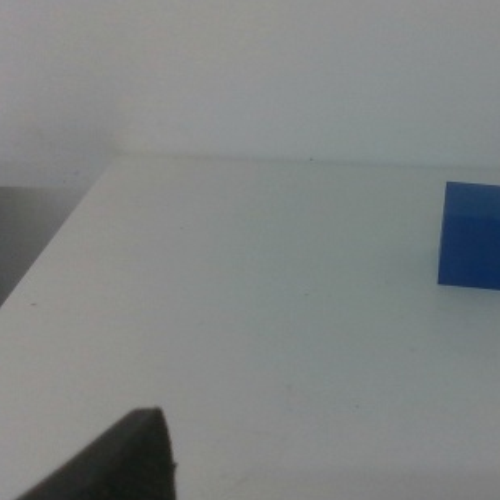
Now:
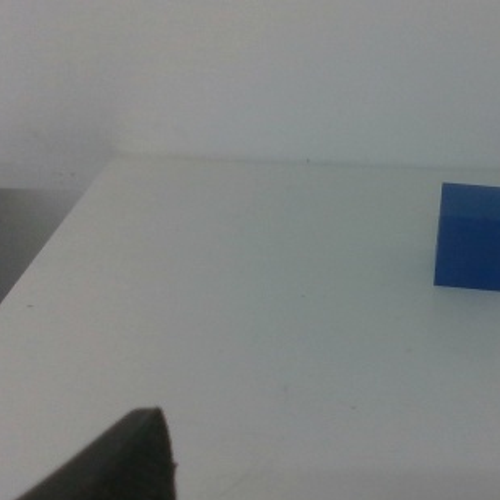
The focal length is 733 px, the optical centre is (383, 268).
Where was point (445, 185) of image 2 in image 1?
[449, 184]
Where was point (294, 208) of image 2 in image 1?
[297, 207]
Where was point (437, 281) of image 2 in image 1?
[441, 280]
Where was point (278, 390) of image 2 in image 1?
[280, 389]
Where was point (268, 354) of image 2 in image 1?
[271, 353]
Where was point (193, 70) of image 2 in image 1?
[197, 69]
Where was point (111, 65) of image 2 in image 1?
[114, 64]
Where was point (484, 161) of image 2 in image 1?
[488, 160]
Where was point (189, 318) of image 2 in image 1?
[191, 317]
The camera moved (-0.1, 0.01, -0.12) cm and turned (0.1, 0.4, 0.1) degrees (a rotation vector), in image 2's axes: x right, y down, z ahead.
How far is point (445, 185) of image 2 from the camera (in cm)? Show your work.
In image 1: (449, 184)
Lens distortion: small
Corrected for the turn = (449, 184) rotated by (-0.1, -0.4, -0.1) degrees = (444, 185)
Shift in x = 444 - 445 = -1 px, too small to triangulate
Depth ~ 48.1 cm
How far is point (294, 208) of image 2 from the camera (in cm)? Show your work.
In image 1: (297, 207)
Lens distortion: small
Corrected for the turn = (297, 207) rotated by (-0.1, -0.4, -0.1) degrees = (292, 208)
Shift in x = 292 - 294 = -2 px, too small to triangulate
Depth ~ 56.4 cm
